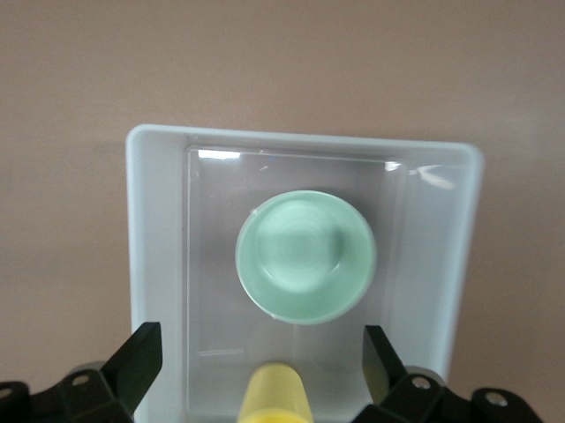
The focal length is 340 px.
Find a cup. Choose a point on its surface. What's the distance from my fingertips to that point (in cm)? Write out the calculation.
Where the fingertips would meet: at (263, 344), depth ≈ 16.4 cm
Cup: at (276, 392), depth ≈ 31.4 cm
Forward = object depth - fingertip depth = 31.4 - 16.4 = 15.0 cm
Right of the fingertips ≈ 0.2 cm
Down from the fingertips ≈ 10.2 cm
Distance = √(forward² + right² + down²) = √(15.0² + 0.2² + 10.2²) = 18.1 cm
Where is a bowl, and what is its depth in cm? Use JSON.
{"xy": [305, 256], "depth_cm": 34.8}
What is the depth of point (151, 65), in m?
0.313
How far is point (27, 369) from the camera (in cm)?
36.0
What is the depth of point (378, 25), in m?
0.311
